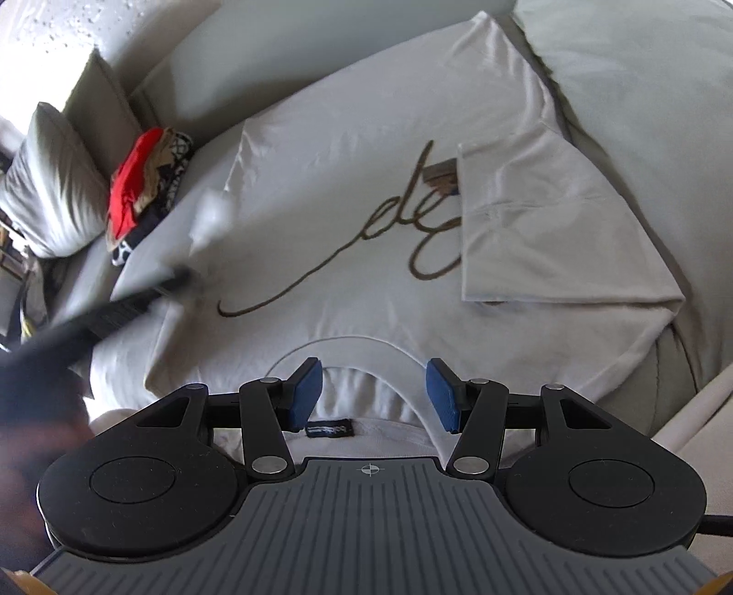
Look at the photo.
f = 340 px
How far is pixel (464, 75) to pixel (411, 122)? [centimeters]
=> 10.3
In this picture, how far from the camera is the pale grey T-shirt at (347, 192)? [centimeters]
=> 30.9
Okay, how far behind pixel (439, 554) does pixel (585, 290) sit? [centimeters]
=> 12.8
